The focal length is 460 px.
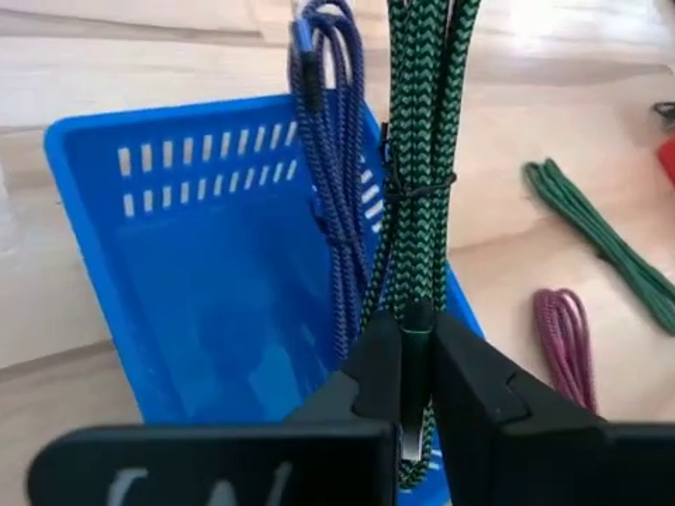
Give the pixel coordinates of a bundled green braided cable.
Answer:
[416, 141]

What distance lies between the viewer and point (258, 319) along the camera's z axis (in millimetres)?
200

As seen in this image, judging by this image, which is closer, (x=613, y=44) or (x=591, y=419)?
(x=591, y=419)

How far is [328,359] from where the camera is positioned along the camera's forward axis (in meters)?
0.21

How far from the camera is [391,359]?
78mm

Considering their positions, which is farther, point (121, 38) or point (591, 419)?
point (121, 38)

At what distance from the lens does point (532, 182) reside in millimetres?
306

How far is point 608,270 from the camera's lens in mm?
317

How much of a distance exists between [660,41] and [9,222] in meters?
0.63

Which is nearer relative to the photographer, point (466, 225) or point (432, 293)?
point (432, 293)

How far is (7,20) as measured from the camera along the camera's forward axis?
199 mm

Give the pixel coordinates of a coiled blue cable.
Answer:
(336, 167)

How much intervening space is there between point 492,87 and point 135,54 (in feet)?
0.77

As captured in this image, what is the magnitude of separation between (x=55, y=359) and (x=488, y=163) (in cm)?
25.8

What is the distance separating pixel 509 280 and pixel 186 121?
203 millimetres

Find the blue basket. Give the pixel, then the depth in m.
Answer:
(175, 267), 0.194 m

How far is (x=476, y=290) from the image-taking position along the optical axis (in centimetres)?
25.9

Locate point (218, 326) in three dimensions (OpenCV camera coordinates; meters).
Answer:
(-0.049, 0.031, 0.193)

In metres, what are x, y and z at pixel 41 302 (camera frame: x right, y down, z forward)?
(-0.106, 0.018, 0.172)

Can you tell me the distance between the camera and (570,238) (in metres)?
0.31
